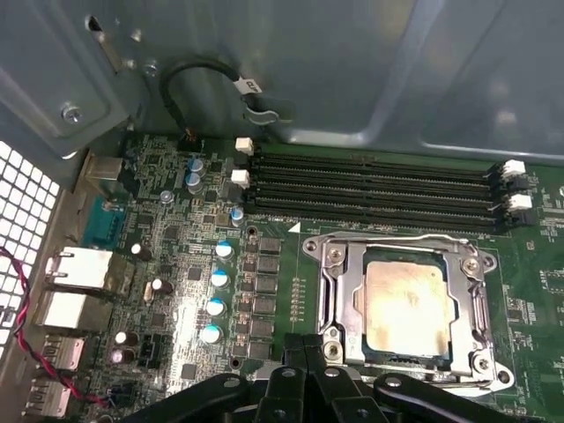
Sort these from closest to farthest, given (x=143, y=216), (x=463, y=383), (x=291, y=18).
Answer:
(x=291, y=18) → (x=463, y=383) → (x=143, y=216)

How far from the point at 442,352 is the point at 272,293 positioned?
0.08 meters

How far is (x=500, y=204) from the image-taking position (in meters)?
0.19

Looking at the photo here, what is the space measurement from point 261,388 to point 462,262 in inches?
4.90

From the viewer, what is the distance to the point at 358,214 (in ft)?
0.63

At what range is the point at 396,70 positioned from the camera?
0.16m

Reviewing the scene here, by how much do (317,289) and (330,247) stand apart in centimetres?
2.3

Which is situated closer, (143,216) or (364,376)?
(364,376)

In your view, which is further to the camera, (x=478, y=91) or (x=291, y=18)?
(x=478, y=91)

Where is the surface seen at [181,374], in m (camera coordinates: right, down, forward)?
(-0.046, 0.074, 0.162)

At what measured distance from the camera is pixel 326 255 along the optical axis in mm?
181

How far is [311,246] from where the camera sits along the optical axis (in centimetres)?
18.6

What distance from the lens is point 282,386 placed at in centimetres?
10.3

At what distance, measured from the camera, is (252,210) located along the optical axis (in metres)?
0.19

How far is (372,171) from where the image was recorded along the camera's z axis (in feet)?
0.66

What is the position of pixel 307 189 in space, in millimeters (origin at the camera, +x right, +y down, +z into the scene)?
(16, -15, 197)

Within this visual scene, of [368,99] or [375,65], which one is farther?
[368,99]

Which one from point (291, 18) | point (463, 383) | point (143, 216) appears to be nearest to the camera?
point (291, 18)

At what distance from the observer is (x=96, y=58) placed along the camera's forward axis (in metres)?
0.13

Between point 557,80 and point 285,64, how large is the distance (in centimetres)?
11.9

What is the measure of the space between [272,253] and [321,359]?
0.220 feet

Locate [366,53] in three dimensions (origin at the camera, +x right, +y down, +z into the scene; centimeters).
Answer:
(3.7, -6.9, 14.9)

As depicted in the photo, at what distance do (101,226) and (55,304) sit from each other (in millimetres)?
46
